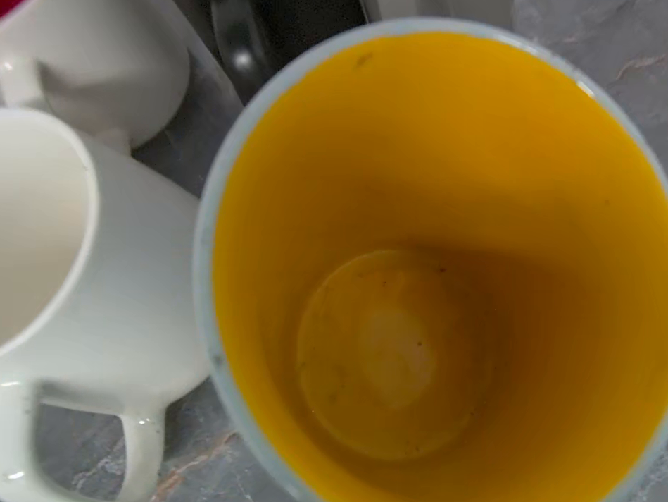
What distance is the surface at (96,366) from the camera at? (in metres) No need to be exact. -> 0.18 m
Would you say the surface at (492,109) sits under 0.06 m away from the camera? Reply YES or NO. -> NO
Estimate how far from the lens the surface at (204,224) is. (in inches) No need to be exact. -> 3 in
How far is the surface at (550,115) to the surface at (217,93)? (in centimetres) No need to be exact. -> 22 cm
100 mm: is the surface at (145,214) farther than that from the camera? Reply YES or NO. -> YES
